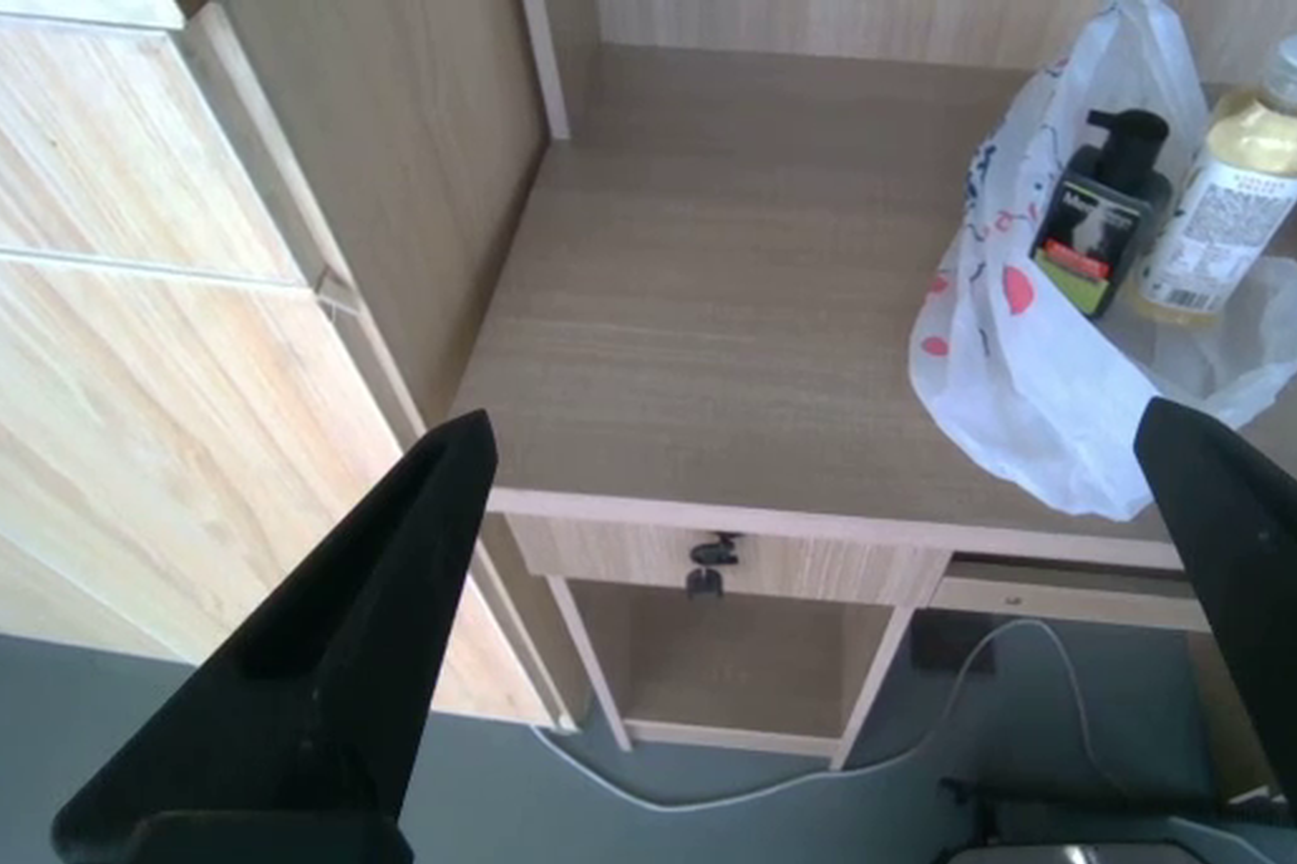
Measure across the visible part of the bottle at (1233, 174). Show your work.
Physical size ≈ 6.0 cm
Opposite edges: (1197, 156), (1294, 205)
Apparent size = √((1294 − 1197)² + (205 − 156)²) = 109 px
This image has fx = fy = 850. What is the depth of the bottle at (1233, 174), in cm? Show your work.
Distance = focal length × physical size / apparent size = 850 × 6.0 / 109 = 46.8 cm
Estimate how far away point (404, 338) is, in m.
0.497
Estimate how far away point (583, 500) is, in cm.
48.2
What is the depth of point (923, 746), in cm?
109.0
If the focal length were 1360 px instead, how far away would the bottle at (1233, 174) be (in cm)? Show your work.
Distance = focal length × physical size / apparent size = 1360 × 6.0 / 109 = 74.9 cm
